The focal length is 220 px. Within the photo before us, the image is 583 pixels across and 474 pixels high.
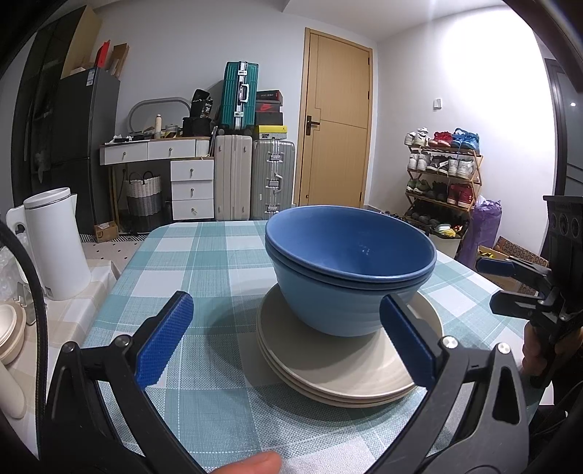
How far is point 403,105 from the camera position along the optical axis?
7.859ft

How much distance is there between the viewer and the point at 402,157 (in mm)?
2603

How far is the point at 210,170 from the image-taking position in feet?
6.020

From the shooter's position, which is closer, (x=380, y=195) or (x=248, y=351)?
(x=248, y=351)

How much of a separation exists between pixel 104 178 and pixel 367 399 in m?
2.504

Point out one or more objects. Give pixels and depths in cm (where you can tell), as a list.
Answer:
- beige dish [6, 331]
- shoe rack [445, 175]: 167.4 cm
- white kettle [55, 244]
- checked tablecloth [203, 262]: 40.5 cm

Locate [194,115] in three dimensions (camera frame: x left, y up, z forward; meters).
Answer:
(0.887, 1.084, 1.858)

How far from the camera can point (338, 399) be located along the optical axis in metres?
0.131

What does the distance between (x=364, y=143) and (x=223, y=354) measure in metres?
3.446

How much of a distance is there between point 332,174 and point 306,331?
3.012 m

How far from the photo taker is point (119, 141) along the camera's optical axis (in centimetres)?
160.1

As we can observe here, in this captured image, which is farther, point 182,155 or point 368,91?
point 368,91

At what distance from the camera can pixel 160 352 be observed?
68mm

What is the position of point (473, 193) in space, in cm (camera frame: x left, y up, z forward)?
(-173.7, 30.9, 147.7)

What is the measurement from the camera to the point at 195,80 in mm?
1992

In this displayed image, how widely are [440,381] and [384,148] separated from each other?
3.485 m

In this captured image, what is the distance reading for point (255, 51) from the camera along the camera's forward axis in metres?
2.129
